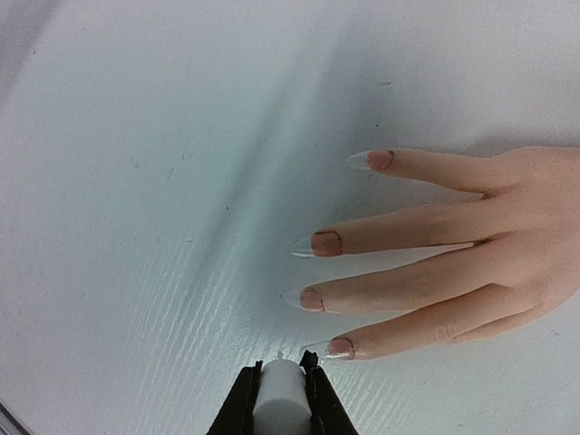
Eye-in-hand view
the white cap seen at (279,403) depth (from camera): 0.07 metres
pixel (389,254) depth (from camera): 0.14 metres
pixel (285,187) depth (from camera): 0.15 metres
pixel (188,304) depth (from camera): 0.16 metres
